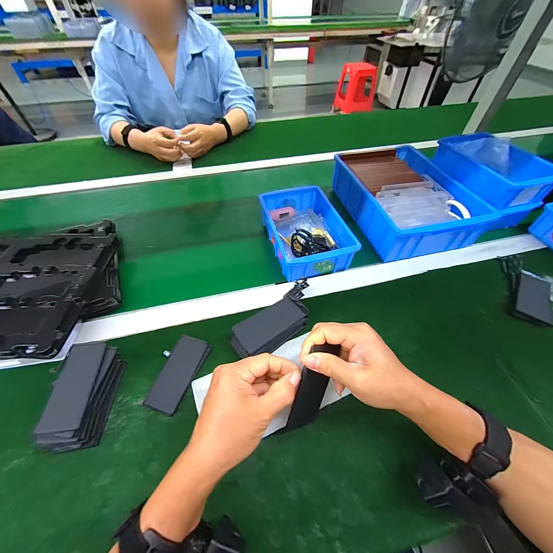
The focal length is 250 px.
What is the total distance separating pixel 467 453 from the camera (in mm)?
231

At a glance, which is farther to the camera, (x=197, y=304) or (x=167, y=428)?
(x=197, y=304)

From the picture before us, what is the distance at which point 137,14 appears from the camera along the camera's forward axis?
0.645m

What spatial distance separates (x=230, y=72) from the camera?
2.715 feet

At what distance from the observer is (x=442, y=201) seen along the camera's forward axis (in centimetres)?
48.4

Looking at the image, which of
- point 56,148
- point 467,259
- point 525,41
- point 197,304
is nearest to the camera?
point 197,304

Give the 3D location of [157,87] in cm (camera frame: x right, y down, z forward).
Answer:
(-38.9, -62.0, 81.5)

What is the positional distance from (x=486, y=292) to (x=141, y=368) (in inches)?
22.35

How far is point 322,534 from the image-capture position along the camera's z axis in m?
0.242

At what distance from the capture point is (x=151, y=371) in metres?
0.343

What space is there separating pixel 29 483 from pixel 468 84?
1761mm

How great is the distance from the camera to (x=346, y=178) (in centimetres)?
55.7

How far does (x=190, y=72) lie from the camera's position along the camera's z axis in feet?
2.644

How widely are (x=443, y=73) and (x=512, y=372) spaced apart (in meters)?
1.434

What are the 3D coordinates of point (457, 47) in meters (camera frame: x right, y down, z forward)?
(0.781, -0.989, 1.076)

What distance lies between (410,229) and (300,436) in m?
0.355

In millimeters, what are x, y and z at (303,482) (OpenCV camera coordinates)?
(29, 222, 269)

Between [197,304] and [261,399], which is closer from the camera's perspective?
[261,399]

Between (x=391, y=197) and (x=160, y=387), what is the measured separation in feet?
1.627

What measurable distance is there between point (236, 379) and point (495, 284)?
477 mm

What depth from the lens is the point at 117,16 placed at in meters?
0.653

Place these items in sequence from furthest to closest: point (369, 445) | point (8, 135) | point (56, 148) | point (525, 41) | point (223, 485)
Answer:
point (8, 135) > point (56, 148) > point (525, 41) > point (369, 445) > point (223, 485)

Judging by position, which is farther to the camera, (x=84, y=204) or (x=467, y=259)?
(x=84, y=204)
